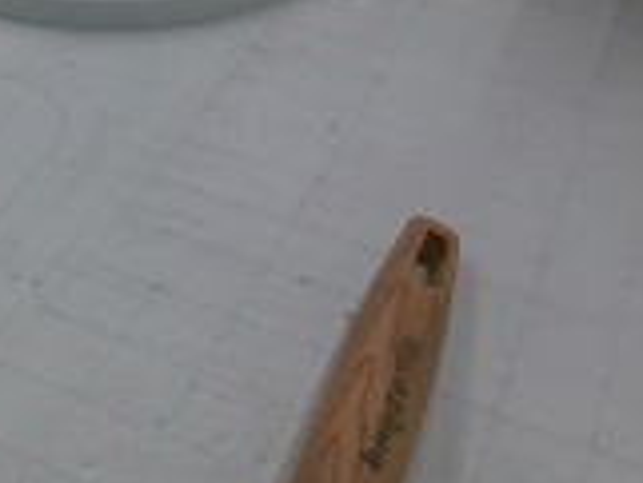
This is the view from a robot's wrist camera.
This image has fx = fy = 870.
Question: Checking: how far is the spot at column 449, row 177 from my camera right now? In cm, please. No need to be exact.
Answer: 28 cm.

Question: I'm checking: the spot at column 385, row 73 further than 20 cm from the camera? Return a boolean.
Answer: True

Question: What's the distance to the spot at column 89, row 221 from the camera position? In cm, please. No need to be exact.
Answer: 25 cm.

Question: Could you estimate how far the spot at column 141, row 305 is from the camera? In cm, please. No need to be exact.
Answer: 23 cm.

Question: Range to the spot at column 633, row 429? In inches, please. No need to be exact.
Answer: 9 in.

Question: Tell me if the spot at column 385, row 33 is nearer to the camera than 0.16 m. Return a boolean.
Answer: False

